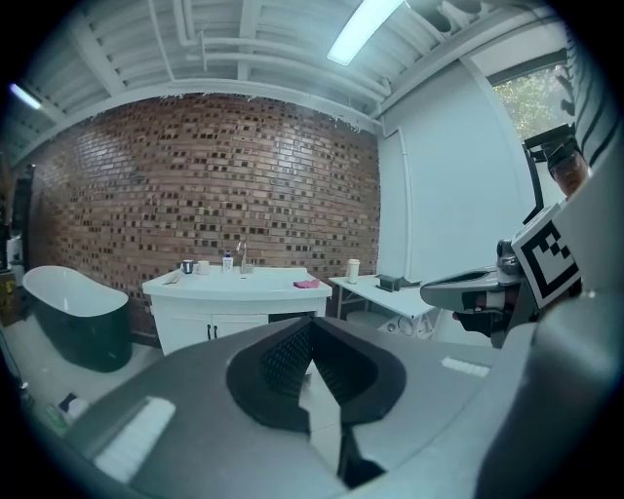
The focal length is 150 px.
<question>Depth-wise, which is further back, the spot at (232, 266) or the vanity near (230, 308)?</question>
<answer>The spot at (232, 266)</answer>
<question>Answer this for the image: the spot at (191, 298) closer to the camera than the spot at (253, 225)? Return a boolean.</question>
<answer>True</answer>
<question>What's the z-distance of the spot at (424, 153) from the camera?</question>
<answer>1036 mm</answer>
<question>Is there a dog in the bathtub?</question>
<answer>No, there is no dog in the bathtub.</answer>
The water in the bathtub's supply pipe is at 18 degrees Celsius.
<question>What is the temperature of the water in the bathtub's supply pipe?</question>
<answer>The water in the bathtub's supply pipe is at 18 degrees Celsius.</answer>
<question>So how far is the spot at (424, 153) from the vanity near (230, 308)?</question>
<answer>1927 mm</answer>
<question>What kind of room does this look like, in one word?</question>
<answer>Bathroom</answer>
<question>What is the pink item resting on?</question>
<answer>The pink item is on the white vanity's countertop.</answer>
